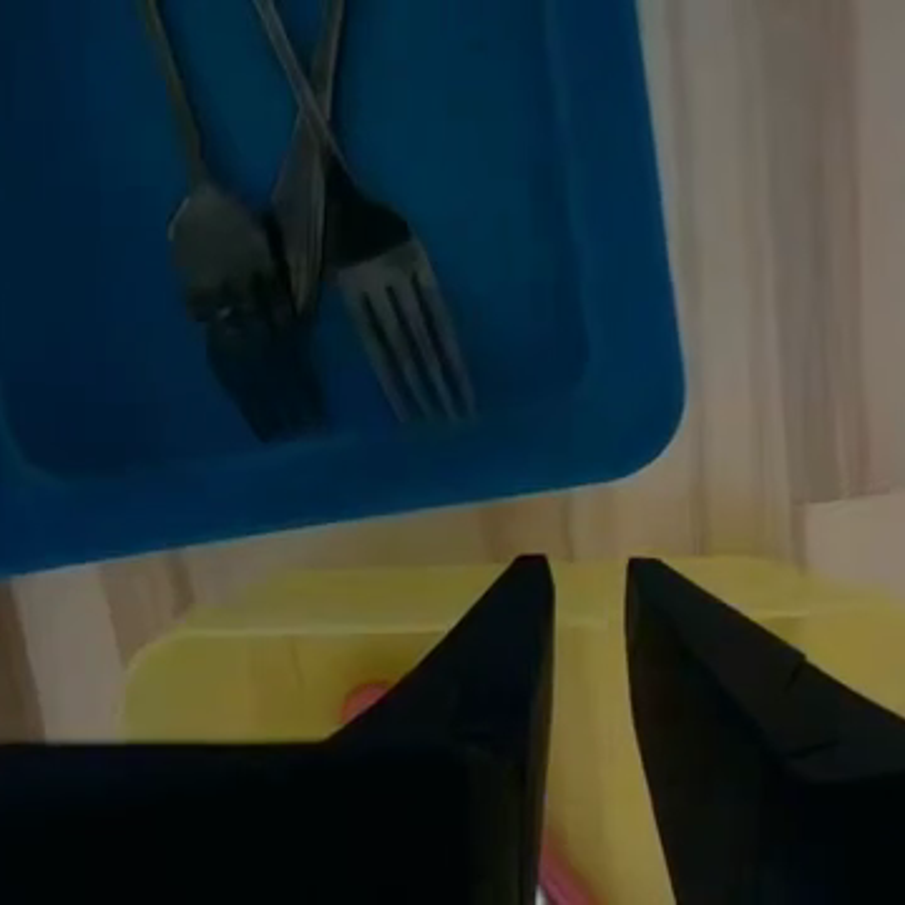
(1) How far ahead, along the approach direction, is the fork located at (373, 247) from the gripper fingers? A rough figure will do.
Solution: Approximately 13 cm.
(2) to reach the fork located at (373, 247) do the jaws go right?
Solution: No.
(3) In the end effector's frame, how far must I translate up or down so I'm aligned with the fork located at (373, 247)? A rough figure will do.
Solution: Up by 3 cm.
